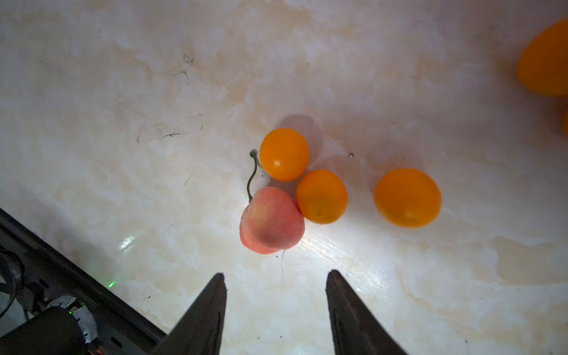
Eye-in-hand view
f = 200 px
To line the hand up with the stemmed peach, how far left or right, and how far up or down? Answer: Left: 1 mm; up: 10 mm.
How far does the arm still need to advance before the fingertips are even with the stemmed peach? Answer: 29 mm.
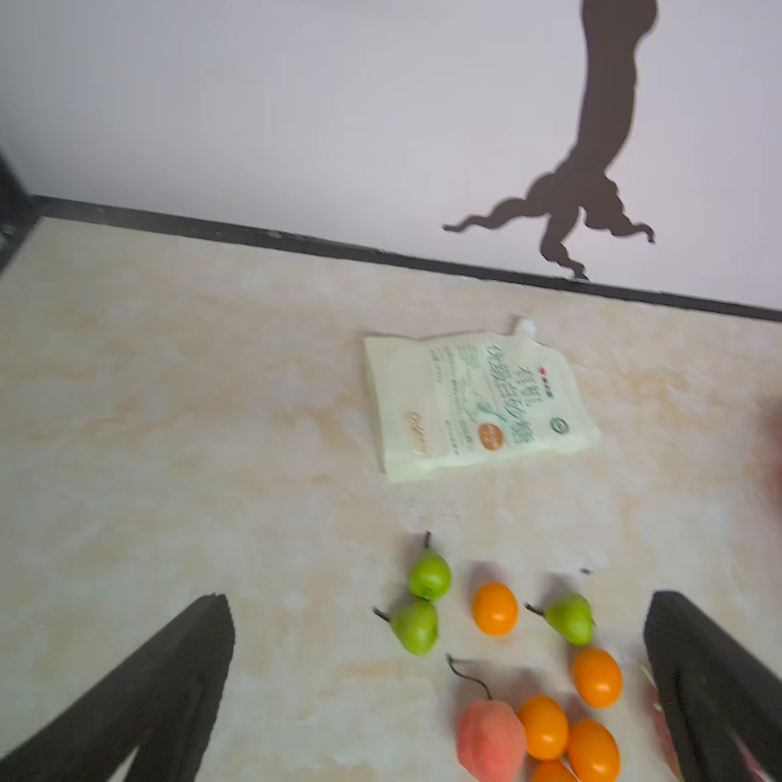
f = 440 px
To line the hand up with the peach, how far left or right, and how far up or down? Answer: Right: 35 mm; down: 209 mm.
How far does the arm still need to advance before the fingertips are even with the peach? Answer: 78 mm.
